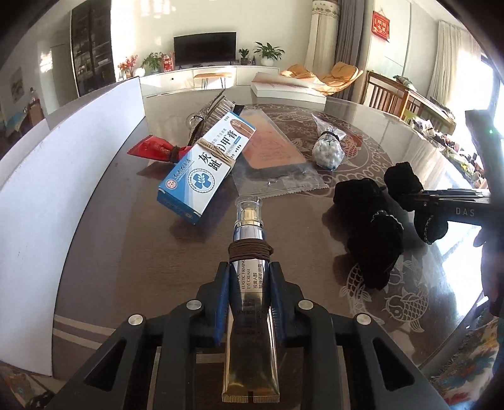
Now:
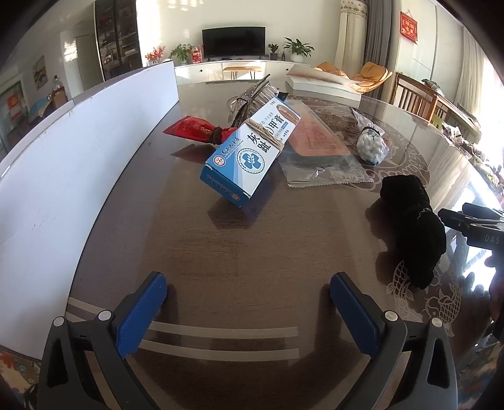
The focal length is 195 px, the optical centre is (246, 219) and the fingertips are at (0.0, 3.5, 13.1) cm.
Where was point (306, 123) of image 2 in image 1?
[262, 133]
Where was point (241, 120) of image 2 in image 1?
[198, 137]
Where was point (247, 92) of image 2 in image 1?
[203, 109]
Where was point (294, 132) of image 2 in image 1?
[248, 145]
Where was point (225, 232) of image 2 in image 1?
[183, 247]
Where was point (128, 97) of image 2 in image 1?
[95, 120]
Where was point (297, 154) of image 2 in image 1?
[250, 167]
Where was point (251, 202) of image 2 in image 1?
[207, 217]
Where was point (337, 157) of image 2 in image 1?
[291, 166]
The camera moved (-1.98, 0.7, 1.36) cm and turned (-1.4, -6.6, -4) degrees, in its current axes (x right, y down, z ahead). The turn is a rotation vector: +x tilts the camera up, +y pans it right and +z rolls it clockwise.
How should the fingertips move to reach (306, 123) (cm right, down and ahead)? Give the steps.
Match in image 1: (262, 133)
Lens distortion: too large to triangulate
Depth by eye ~ 23.6 cm
Right of the camera ~ 8.2 cm
Down from the camera ~ -13.1 cm
Offset = (right, down, depth) - fingertips = (8.2, -13.1, 23.6) - (0.0, 3.5, 13.1) = (8.2, -16.6, 10.5) cm
Between the fingers? no
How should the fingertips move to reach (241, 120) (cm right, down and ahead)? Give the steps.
Match in image 1: (198, 137)
Lens distortion: too large to triangulate
Depth by eye ~ 19.9 cm
Right of the camera ~ -0.6 cm
Down from the camera ~ -11.0 cm
Offset = (right, down, depth) - fingertips = (-0.6, -11.0, 19.9) - (0.0, 3.5, 13.1) = (-0.6, -14.5, 6.8) cm
Between the fingers? no
